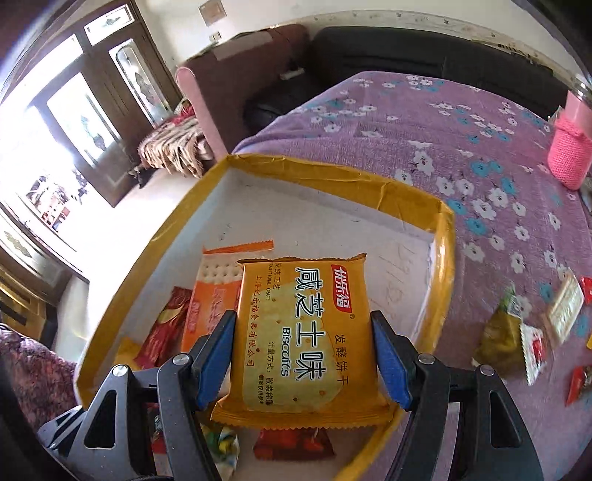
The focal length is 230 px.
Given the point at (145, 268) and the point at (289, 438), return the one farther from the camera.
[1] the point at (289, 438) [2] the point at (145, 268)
2

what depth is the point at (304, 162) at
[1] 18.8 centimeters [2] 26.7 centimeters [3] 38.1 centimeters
1

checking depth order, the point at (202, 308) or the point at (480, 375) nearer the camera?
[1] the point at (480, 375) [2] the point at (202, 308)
1

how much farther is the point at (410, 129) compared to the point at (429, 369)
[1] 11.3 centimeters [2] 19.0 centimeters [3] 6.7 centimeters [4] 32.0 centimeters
2

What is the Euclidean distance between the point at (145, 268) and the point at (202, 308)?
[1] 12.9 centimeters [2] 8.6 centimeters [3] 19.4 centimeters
2

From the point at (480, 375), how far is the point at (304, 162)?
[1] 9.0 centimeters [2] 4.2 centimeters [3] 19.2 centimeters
3

